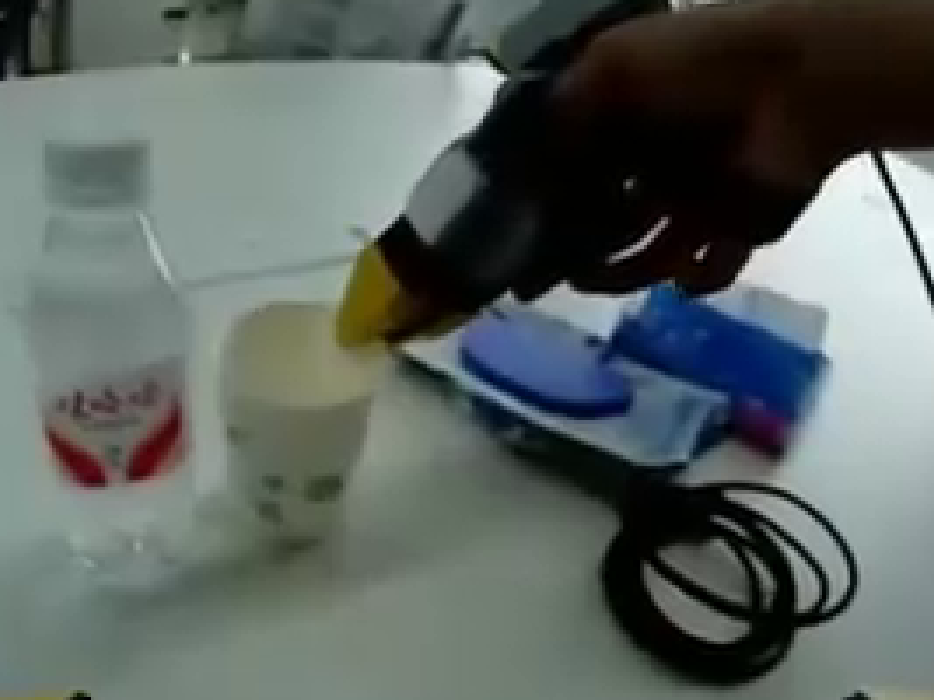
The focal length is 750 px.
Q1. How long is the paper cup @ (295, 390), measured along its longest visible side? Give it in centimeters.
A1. approx. 9.3 centimeters

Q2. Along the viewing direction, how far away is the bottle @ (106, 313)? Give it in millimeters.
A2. approx. 195 millimeters

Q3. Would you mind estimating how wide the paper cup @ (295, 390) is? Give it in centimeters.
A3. approx. 5.5 centimeters

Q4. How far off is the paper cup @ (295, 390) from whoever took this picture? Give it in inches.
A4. approx. 10.4 inches

